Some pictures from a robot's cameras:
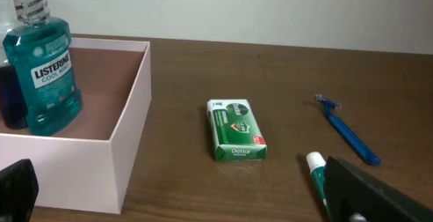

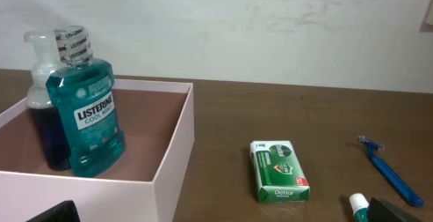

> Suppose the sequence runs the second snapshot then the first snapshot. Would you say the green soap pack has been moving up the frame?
yes
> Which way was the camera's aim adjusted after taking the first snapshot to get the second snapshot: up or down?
up
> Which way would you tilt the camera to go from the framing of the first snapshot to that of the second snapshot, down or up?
up
